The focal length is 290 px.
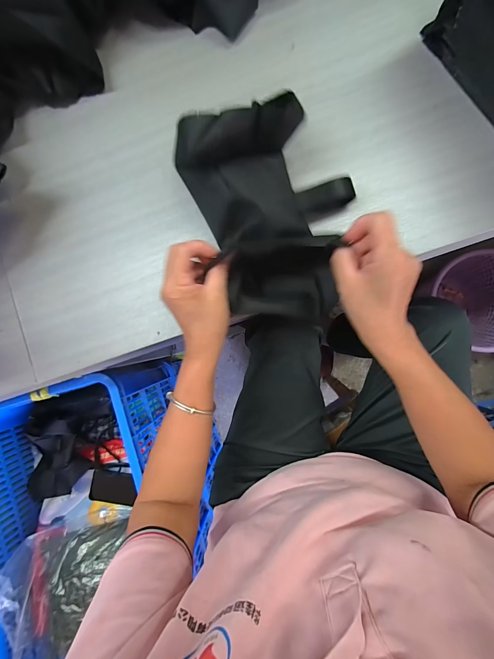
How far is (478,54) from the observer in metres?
0.33

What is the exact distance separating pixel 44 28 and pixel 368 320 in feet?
1.68

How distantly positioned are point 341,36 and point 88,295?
494 mm

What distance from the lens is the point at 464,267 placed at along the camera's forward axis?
93.1cm

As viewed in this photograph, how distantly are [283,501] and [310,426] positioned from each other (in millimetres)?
164

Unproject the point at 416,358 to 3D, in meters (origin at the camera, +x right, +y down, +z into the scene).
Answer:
(0.173, 0.030, 0.298)

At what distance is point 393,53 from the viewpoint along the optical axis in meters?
0.39

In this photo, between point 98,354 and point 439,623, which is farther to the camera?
point 98,354

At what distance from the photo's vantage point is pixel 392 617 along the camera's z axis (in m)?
0.18

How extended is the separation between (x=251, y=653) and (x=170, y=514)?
0.16 meters

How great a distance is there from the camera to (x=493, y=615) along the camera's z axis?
17.6cm

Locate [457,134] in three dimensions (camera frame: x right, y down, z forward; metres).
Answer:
(0.267, -0.247, 0.370)

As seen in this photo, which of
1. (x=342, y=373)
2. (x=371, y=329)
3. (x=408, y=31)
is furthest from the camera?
(x=342, y=373)

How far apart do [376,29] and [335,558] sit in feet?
2.02

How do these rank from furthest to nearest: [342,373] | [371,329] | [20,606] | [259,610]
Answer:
[342,373] > [20,606] > [371,329] > [259,610]

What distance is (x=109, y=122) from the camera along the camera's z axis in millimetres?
420

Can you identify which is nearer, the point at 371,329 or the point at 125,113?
the point at 371,329

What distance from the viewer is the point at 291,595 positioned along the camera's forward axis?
0.23 m

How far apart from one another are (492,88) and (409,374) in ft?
1.15

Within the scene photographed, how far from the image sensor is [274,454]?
0.46 metres

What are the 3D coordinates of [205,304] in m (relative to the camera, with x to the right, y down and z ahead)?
(-0.045, -0.027, 0.316)

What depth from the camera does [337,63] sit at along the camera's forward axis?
1.297 feet

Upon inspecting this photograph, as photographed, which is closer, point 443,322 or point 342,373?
point 443,322
